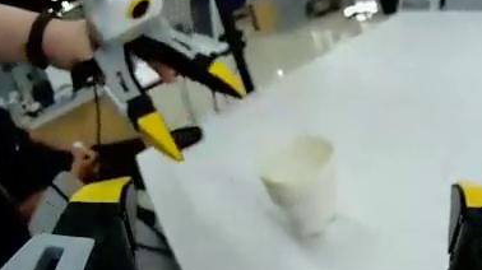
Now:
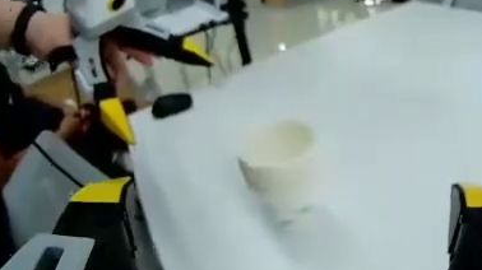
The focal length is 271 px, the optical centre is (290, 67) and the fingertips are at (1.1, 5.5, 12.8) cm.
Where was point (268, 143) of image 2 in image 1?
[289, 159]
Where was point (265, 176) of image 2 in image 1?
[290, 190]
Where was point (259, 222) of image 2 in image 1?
[286, 238]
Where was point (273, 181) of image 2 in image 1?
[298, 195]
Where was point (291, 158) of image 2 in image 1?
[313, 171]
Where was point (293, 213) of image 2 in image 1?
[320, 224]
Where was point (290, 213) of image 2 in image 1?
[317, 224]
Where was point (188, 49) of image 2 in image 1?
[212, 71]
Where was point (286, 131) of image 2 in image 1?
[306, 146]
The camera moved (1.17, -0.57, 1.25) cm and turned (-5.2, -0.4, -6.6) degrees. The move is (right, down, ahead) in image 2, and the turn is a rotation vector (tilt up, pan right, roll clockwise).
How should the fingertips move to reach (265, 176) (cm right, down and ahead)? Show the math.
Same point in image 1: (290, 190)
Lens distortion: small
Without the rotation = (290, 190) rotated by (5.2, 0.4, 6.6) degrees = (280, 161)
Shift in x = 280 - 265 = 15 px
Pixels from centre = 280 - 290 = -10 px
Depth = (focal length * move right - pixels from centre * move ahead) / shift = (271 * 1.17 - (-10) * 1.25) / 15 = (317.07 - (-12.5)) / 15 = 329.57 / 15 = 22.0 cm
Right of the camera ~ -2.1 cm
Down from the camera ~ 9.5 cm
From the fingertips = (right, down, depth) - fingertips = (-2.1, 9.5, 22.0) - (1.1, 5.5, 12.8) = (-3.2, 4.0, 9.2) cm
Between the fingers? no
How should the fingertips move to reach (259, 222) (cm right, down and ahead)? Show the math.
Same point in image 1: (286, 238)
Lens distortion: too large to triangulate
Estimated depth ~ 27.3 cm
Right of the camera ~ -3.5 cm
Down from the camera ~ 17.8 cm
From the fingertips = (right, down, depth) - fingertips = (-3.5, 17.8, 27.3) - (1.1, 5.5, 12.8) = (-4.6, 12.3, 14.5) cm
Between the fingers? no
